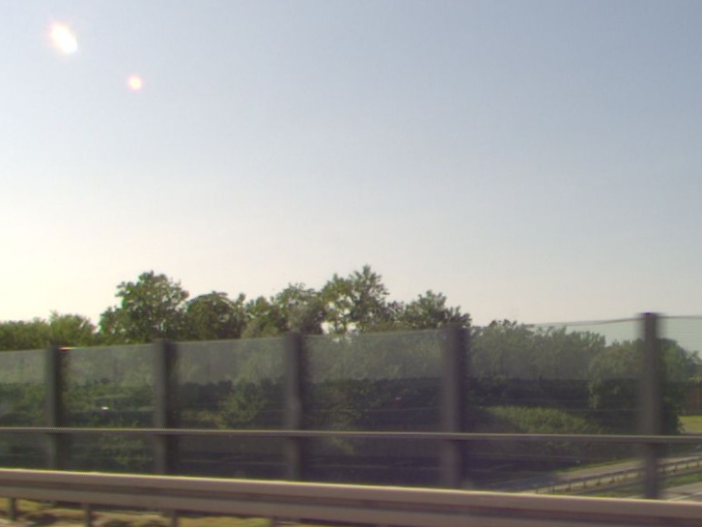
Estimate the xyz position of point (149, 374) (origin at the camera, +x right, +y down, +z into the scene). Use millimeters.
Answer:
(-2463, 1329, 11899)

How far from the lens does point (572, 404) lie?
28.1ft

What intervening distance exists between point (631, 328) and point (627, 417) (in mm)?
769

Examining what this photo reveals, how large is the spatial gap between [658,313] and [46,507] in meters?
8.25

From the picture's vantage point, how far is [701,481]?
7869 mm

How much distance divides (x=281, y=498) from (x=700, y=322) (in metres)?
4.04

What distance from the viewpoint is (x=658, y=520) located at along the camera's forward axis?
660 centimetres

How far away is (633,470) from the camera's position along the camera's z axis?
8088 mm

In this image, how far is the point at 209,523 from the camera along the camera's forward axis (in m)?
10.1

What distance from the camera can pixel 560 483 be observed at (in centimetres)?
855

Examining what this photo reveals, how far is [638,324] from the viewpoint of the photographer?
8218 millimetres

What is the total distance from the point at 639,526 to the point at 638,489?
5.13ft

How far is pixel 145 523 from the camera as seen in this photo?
1020 cm

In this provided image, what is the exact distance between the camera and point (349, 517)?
813cm

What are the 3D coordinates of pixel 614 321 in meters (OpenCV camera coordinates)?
(2.38, 0.49, 8.37)

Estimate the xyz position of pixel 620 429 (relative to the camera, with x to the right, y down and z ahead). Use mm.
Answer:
(2460, 1440, 8355)
